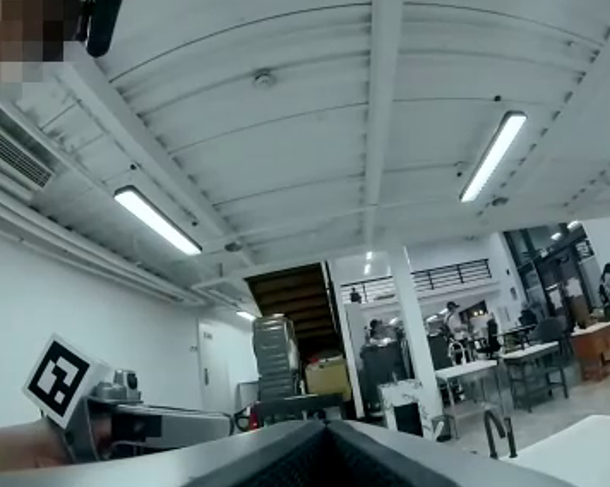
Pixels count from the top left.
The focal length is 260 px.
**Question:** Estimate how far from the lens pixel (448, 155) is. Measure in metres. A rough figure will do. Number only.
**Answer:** 2.47

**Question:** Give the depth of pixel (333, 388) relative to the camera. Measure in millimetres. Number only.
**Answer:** 2907

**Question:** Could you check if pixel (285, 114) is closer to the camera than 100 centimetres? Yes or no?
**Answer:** No

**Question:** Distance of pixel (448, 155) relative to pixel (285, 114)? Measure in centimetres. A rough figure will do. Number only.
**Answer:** 169

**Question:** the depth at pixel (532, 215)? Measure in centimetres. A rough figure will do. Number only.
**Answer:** 346

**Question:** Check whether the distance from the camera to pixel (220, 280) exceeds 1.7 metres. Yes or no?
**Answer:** Yes

